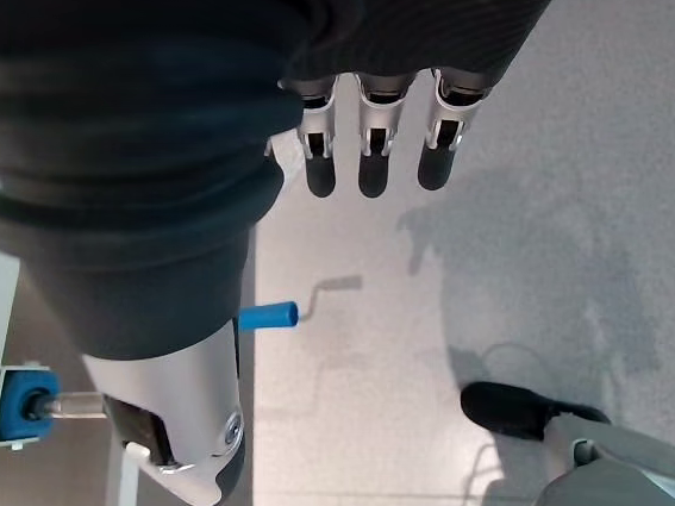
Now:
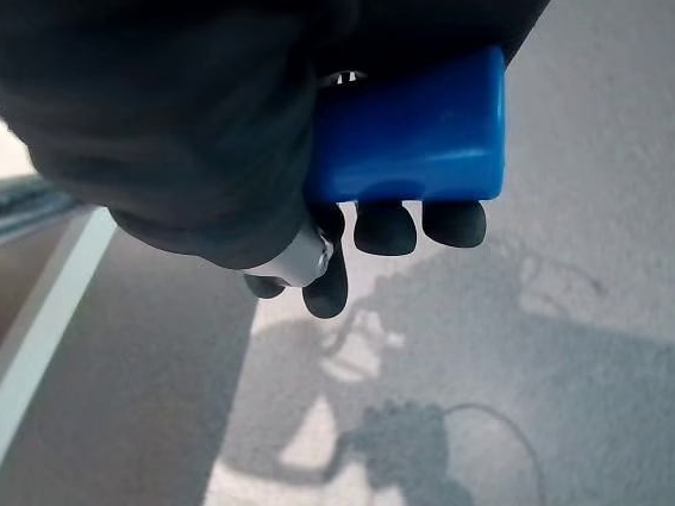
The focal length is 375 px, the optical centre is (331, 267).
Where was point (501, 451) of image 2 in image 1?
[403, 367]
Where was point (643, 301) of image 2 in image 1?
[480, 262]
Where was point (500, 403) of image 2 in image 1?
[400, 340]
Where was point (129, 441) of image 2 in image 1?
hidden
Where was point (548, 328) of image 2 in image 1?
[425, 289]
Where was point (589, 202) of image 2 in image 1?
[449, 196]
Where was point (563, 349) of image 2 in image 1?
[434, 301]
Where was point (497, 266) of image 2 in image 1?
[393, 252]
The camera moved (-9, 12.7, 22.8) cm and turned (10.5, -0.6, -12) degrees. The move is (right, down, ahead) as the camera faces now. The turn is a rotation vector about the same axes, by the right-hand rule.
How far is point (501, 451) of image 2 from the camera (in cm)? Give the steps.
Match in image 1: (403, 367)
Lens distortion: small
Without the rotation = (403, 367) rotated by (-10.5, 0.6, 12) degrees = (381, 460)
Parallax in x = 381 - 501 = -120 px
Pixels from centre = 381 - 331 = 50 px
Depth = (focal length · move right - pixels from centre · move ahead) / parallax = (375 · (-9) - 50 · 22.8) / (-120) = (-3375 - 1140) / (-120) = -4515 / (-120) = 37.6 cm
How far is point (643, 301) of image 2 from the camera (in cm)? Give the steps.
Match in image 1: (480, 262)
Lens distortion: small
Without the rotation = (480, 262) rotated by (-10.5, 0.6, 12) degrees = (478, 364)
Parallax in x = 478 - 643 = -165 px
Pixels from centre = 478 - 331 = 147 px
Depth = (focal length · move right - pixels from centre · move ahead) / parallax = (375 · (-9) - 147 · 22.8) / (-165) = (-3375 - 3351.6) / (-165) = -6726.6 / (-165) = 40.8 cm
